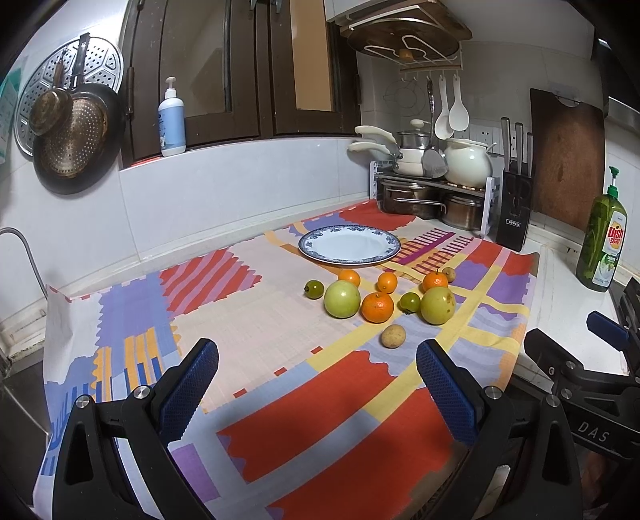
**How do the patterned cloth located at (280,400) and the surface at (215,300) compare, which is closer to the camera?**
the patterned cloth located at (280,400)

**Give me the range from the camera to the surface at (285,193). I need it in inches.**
approximately 24.6 inches

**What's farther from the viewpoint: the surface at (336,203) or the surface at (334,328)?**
the surface at (336,203)

